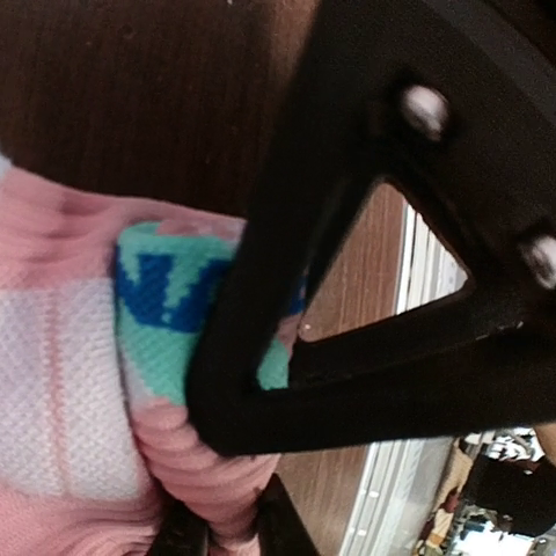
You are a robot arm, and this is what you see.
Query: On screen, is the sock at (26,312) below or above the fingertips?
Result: Above.
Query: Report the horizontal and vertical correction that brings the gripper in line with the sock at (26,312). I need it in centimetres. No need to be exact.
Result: 4 cm left, 6 cm up.
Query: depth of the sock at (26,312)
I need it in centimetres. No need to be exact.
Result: 6 cm.
